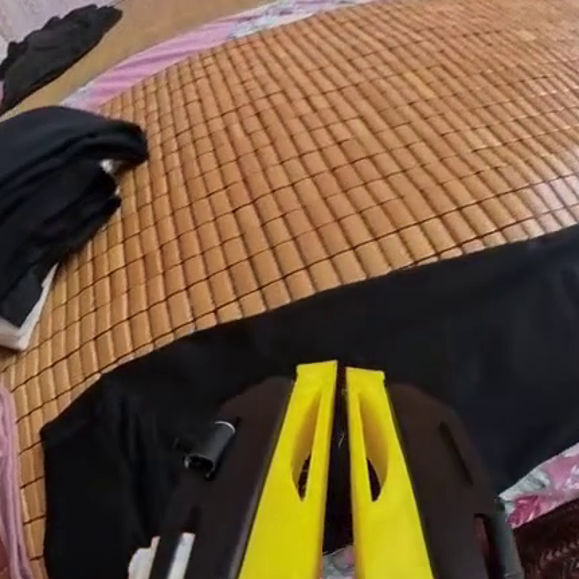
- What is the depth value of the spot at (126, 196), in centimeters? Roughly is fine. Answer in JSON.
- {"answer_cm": 56}
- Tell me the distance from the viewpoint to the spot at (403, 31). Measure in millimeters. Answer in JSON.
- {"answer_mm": 645}
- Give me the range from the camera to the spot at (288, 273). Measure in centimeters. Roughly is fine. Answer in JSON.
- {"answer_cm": 41}
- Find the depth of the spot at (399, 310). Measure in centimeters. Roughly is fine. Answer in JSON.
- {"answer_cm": 36}
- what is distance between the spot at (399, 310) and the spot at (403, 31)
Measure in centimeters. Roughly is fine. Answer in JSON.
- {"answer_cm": 62}
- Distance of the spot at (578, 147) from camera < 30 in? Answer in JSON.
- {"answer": true}
